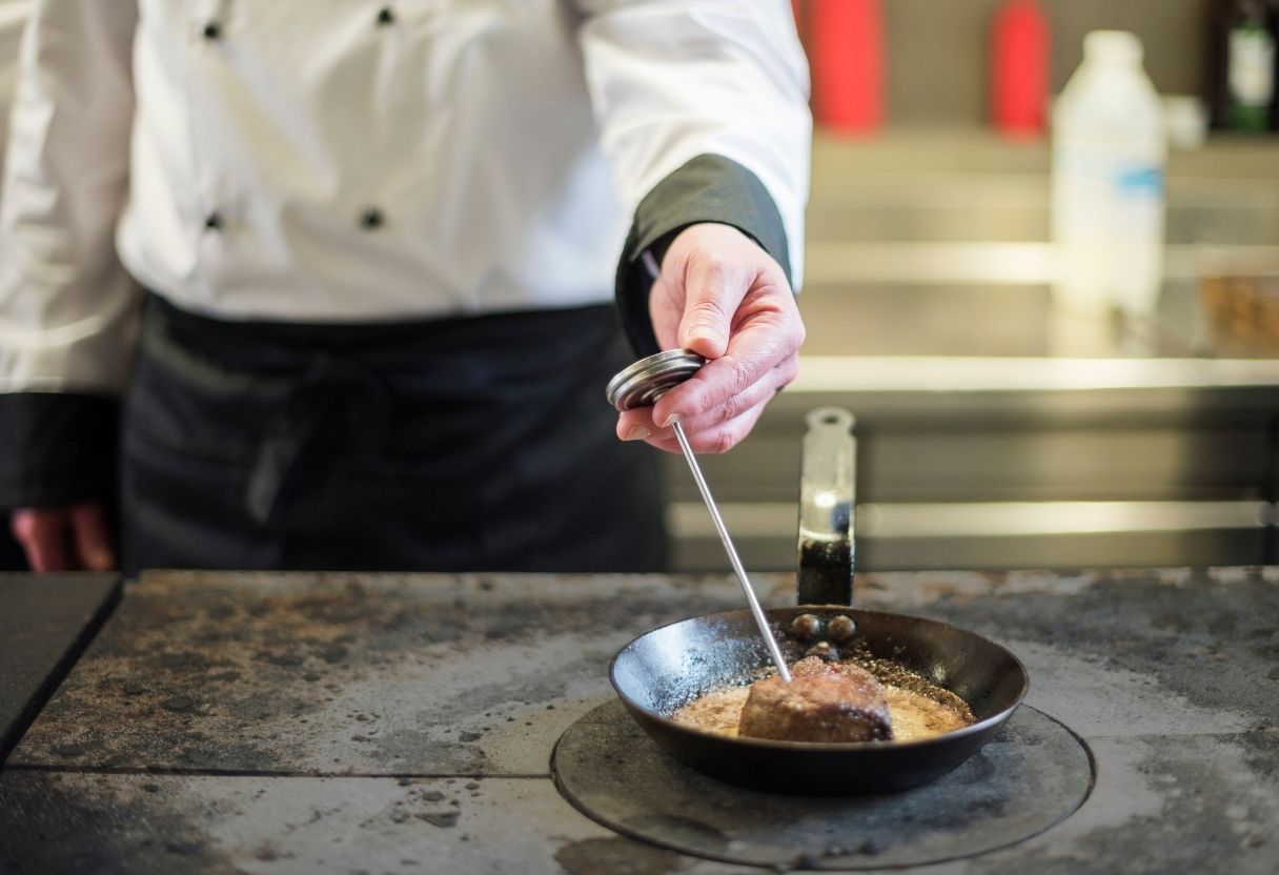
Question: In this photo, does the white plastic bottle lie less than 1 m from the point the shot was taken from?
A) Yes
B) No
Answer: B

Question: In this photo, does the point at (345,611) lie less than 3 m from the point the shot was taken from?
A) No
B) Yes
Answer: B

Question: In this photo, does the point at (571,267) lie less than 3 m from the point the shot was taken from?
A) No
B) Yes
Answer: B

